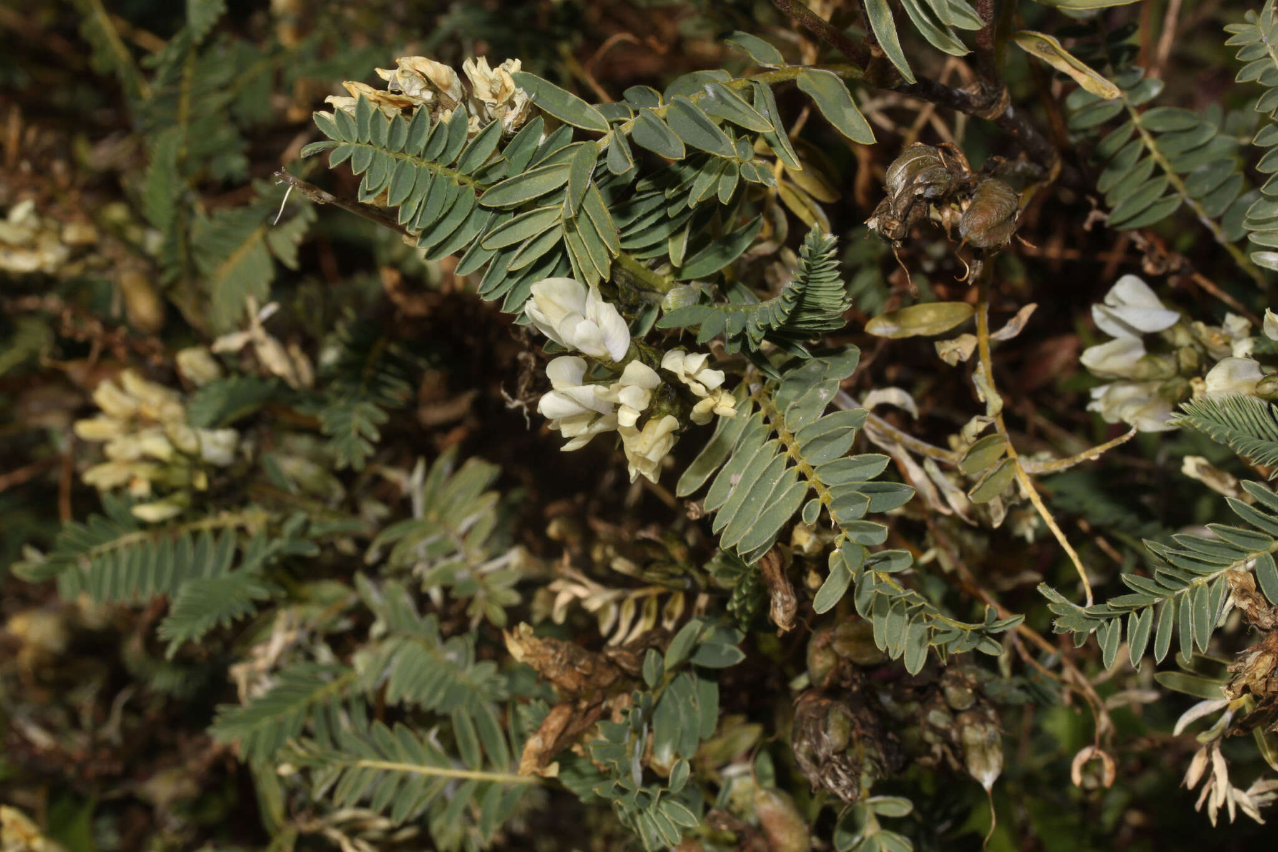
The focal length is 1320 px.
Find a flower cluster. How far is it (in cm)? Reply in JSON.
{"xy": [621, 394], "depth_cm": 18.1}
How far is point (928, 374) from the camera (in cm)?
26.1
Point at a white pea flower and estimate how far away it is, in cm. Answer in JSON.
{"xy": [578, 318], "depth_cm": 18.3}
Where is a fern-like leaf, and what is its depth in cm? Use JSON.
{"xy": [837, 490], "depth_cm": 18.4}
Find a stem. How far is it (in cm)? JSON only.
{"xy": [1004, 433], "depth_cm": 20.6}
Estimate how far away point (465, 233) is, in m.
0.191
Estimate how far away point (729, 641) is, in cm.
21.7
